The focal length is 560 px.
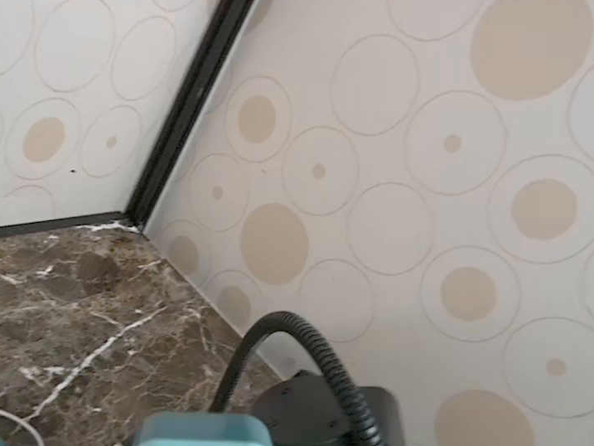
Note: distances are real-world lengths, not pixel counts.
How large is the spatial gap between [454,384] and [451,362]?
2.4 cm

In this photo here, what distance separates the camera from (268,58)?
0.756 m

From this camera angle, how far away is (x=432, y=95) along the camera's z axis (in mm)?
673

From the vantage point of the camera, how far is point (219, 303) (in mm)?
823

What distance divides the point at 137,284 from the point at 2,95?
0.839 ft

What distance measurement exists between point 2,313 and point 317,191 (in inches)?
16.12

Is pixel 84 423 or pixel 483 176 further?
pixel 483 176

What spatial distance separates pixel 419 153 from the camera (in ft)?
2.246

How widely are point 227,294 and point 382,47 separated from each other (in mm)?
366

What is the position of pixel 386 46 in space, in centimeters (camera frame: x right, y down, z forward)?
(9.4, -18.4, 69.2)

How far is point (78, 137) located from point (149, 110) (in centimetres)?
11.6

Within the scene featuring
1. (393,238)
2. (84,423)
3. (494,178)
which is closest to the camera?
(84,423)

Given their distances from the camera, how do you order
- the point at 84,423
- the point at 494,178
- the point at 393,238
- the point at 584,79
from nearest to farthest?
the point at 84,423 → the point at 584,79 → the point at 494,178 → the point at 393,238

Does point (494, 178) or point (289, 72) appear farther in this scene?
point (289, 72)

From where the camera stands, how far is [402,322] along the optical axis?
0.709m

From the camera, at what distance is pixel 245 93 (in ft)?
2.544

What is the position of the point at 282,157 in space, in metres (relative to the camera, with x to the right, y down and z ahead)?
(-0.026, -0.078, 0.759)

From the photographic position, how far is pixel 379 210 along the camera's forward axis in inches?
27.93

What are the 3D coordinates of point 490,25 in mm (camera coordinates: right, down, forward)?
(189, -185, 646)

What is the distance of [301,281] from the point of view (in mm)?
762

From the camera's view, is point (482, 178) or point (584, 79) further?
point (482, 178)

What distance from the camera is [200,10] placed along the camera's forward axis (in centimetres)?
73.0

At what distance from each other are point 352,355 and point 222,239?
0.239 metres
